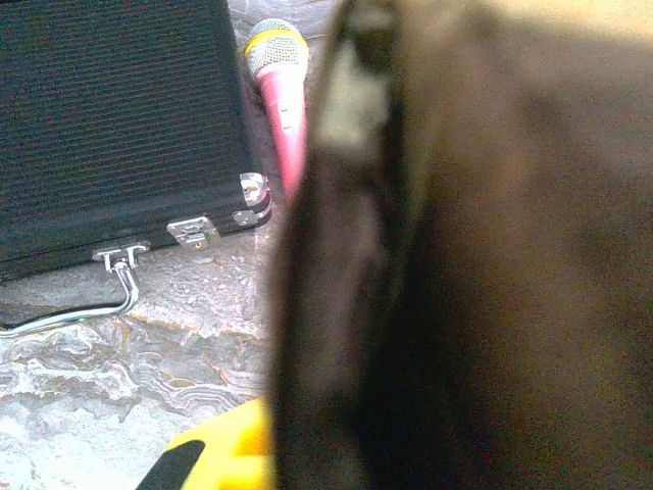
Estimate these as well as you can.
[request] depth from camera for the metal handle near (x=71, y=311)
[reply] roughly 26.6 centimeters
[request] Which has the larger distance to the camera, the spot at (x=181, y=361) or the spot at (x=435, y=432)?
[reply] the spot at (x=181, y=361)
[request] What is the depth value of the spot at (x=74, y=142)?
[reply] roughly 24.7 centimeters
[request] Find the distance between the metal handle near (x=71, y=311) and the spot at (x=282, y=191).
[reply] roughly 16.8 centimeters
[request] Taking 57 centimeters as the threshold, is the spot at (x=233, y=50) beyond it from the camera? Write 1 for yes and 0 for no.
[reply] 0
